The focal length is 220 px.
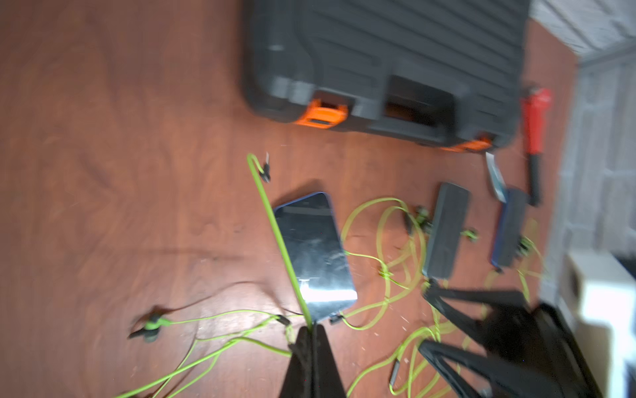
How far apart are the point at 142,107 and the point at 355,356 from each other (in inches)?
15.10

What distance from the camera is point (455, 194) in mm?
372

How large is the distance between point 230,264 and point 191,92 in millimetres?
168

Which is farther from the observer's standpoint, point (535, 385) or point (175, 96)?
point (175, 96)

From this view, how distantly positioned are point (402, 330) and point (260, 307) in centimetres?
24.1

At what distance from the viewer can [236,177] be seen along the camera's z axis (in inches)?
9.40

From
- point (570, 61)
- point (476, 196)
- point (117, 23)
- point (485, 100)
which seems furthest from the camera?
point (570, 61)

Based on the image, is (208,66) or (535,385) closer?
(535,385)

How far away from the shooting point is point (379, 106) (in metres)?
0.213

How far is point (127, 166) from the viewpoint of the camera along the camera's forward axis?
0.660 ft

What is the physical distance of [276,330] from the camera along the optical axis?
0.273 meters

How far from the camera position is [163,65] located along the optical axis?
205 mm

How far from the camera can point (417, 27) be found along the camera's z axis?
0.221 metres

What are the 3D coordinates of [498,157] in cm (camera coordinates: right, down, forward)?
(35.5, -8.6, 42.6)

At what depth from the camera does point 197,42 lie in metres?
0.214

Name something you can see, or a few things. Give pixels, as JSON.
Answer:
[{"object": "yellow-green earphone cord", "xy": [281, 241]}]

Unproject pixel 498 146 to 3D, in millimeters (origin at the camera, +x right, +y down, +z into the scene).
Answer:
(250, -74, 301)

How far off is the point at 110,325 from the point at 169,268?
6.7 cm
